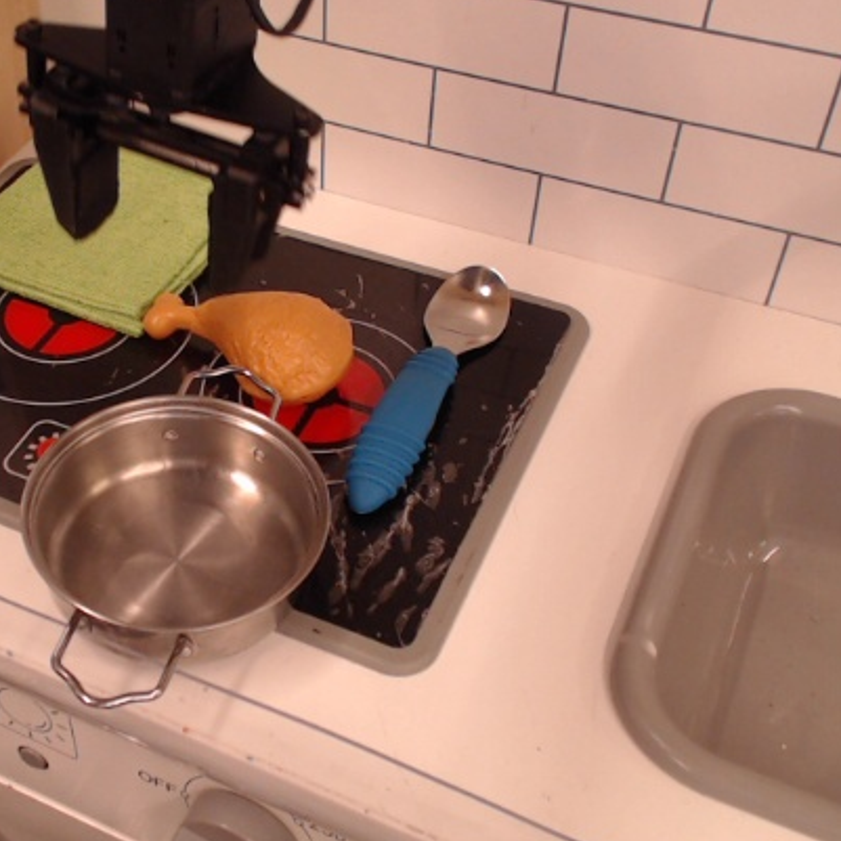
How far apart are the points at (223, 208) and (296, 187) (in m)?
0.023
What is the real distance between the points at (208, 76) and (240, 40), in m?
0.020
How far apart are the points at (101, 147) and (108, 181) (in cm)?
1.6
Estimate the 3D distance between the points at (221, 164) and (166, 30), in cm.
4.6
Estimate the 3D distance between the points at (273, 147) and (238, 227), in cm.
2.6
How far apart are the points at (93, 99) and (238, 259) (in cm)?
6.9
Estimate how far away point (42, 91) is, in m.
0.397
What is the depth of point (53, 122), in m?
0.395
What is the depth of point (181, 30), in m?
0.356
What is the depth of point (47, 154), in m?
0.405
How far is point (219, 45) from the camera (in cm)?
37.6
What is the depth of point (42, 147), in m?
0.404
